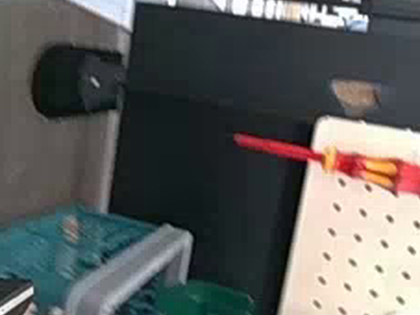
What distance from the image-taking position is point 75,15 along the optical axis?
1.521 ft

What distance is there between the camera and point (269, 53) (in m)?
0.516

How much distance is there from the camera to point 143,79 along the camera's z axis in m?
0.567

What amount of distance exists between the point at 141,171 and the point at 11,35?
0.833 ft

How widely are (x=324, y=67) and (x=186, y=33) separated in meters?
0.194

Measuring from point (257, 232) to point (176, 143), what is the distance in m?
0.164

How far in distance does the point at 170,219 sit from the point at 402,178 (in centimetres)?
31.9

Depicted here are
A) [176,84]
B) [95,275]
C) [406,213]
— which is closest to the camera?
[95,275]

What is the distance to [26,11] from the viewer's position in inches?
15.44

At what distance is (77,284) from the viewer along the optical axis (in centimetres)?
30.7

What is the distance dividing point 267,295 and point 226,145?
209mm

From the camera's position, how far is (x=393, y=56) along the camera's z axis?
0.474 metres

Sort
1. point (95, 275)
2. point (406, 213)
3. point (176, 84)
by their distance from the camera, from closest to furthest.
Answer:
point (95, 275) < point (406, 213) < point (176, 84)

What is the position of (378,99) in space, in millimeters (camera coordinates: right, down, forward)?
(208, -72, 482)

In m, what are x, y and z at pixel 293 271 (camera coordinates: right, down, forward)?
(0.108, 0.147, 0.521)

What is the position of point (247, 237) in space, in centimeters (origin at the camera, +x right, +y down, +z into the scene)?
(5.1, 11.0, 55.6)

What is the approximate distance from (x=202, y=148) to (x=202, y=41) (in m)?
0.147

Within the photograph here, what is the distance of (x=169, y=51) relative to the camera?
0.555 meters

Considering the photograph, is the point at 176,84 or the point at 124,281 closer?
the point at 124,281

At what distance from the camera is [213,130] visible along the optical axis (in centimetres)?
54.0

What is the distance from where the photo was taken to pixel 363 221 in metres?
0.463

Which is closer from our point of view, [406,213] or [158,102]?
[406,213]

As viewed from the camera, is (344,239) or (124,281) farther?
(344,239)
